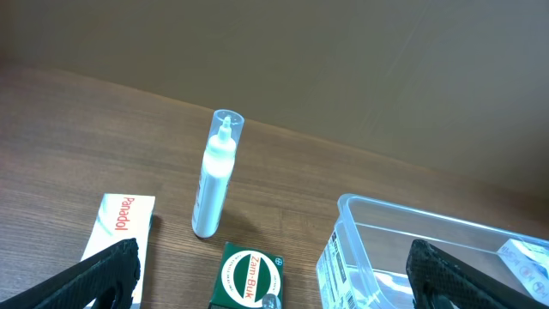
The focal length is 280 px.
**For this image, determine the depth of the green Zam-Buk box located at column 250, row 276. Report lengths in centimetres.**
About 25.3 centimetres.

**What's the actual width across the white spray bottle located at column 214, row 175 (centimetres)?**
roughly 2.9 centimetres

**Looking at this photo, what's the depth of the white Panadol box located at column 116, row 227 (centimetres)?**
Estimated at 24.8 centimetres.

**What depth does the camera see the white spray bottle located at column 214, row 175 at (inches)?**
It's 10.3 inches away.

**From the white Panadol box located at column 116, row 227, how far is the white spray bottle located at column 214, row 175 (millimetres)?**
~99 millimetres

